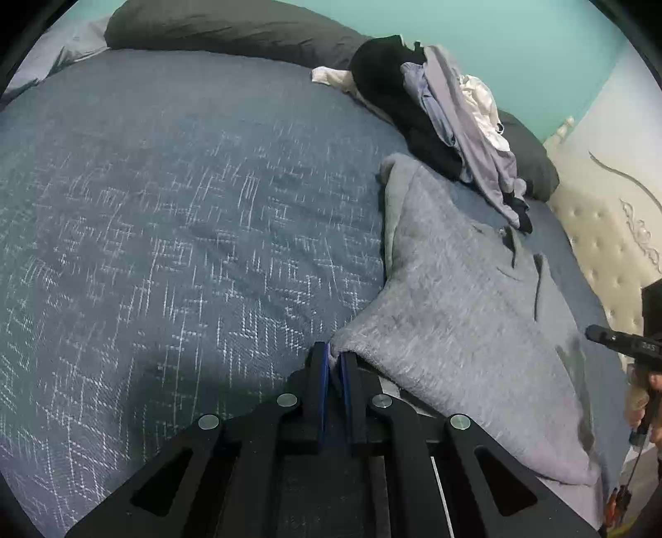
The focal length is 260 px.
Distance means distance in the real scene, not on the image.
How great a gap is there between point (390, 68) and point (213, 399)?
52.5cm

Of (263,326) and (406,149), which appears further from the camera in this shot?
(406,149)

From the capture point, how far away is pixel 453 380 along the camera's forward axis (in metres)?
0.127

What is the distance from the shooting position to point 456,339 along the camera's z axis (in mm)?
143

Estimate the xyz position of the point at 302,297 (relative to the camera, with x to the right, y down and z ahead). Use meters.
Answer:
(-0.016, 0.008, 0.125)

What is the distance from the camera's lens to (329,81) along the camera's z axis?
42.7 cm

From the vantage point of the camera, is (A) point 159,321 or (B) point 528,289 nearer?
(A) point 159,321

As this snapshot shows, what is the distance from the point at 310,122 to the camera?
0.260 metres

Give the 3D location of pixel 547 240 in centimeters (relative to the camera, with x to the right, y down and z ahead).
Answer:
(66.1, -13.1, 58.1)

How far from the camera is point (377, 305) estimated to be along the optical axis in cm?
13.6

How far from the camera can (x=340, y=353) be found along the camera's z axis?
113 mm

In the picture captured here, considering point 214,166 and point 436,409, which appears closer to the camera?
point 436,409

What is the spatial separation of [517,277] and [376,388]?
0.965ft

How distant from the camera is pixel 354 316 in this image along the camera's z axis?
0.133 meters

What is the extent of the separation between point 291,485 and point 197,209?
0.144 meters

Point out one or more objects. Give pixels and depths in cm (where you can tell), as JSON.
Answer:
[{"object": "sweater", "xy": [476, 322], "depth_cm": 16.2}, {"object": "blue bedspread", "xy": [165, 207], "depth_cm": 11.5}, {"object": "cream tufted headboard", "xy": [600, 248]}]

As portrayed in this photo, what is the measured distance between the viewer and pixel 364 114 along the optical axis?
379mm

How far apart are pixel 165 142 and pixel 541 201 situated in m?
1.267
